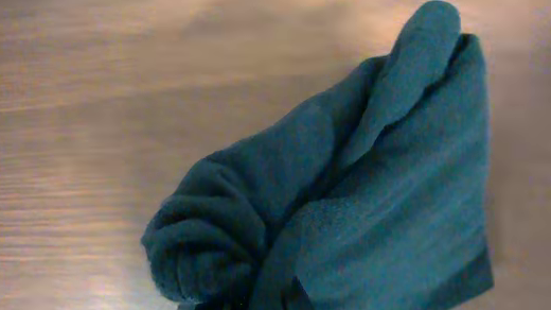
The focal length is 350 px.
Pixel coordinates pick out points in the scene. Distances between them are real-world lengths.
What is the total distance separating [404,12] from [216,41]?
0.116 meters

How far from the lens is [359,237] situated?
15.3 cm

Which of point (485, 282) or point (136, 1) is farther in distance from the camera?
point (136, 1)

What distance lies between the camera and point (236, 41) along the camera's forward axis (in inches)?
8.63

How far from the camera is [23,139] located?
227 millimetres

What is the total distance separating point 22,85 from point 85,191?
0.088 metres

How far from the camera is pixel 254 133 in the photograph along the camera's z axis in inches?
8.44

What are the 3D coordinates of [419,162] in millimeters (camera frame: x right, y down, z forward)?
(61, 3, 149)

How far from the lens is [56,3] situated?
0.232 m

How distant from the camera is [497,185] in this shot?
0.658ft

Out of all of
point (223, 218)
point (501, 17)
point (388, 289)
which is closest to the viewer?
point (223, 218)

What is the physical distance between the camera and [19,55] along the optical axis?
232 millimetres

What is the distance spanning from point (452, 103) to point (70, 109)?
228 millimetres

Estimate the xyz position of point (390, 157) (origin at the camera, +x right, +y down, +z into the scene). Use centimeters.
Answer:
(4.8, 0.1, 14.5)

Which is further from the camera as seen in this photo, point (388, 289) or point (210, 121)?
point (210, 121)

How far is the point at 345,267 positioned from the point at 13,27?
0.270 m

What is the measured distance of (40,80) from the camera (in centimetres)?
22.9

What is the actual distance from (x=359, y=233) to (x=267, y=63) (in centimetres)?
12.0

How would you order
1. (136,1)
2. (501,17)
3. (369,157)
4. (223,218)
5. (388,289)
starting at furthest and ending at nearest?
(136,1) > (501,17) > (388,289) > (369,157) > (223,218)

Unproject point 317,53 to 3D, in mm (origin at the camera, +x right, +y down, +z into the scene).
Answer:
(25, -62, 214)

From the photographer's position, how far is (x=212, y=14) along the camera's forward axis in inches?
8.73

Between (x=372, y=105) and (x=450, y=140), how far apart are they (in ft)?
0.144

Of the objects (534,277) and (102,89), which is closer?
(534,277)
